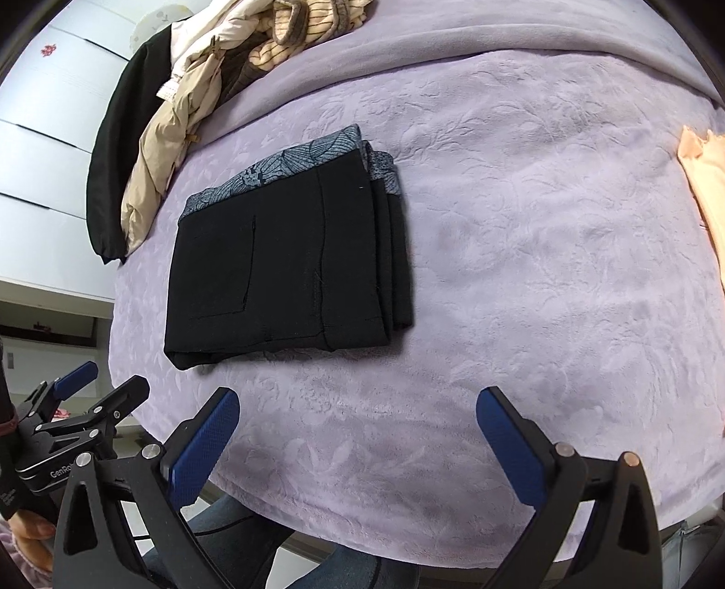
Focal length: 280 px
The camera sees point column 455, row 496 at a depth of 173 mm.
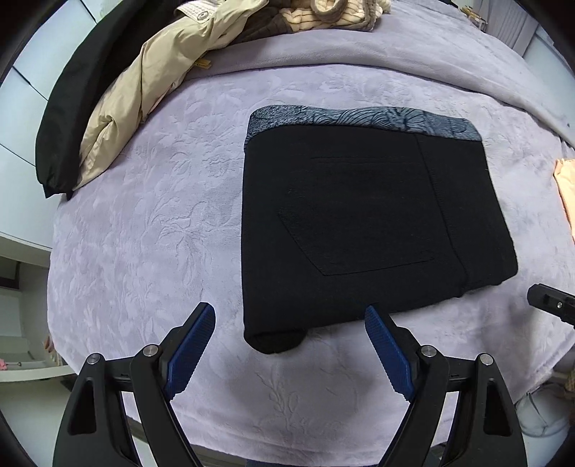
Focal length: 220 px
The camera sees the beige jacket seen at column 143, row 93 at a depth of 240 mm.
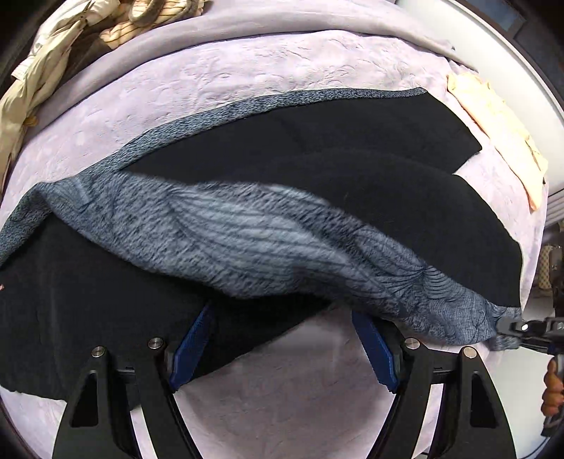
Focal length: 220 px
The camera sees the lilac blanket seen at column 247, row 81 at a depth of 198 mm.
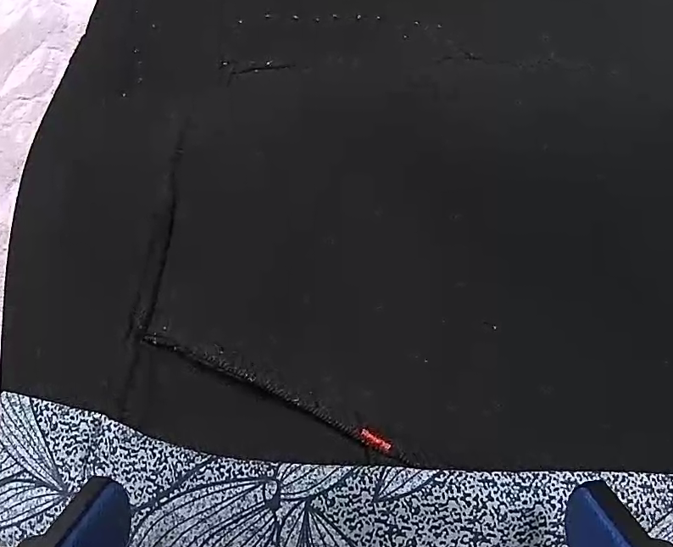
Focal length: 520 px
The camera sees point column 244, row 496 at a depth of 142 mm.
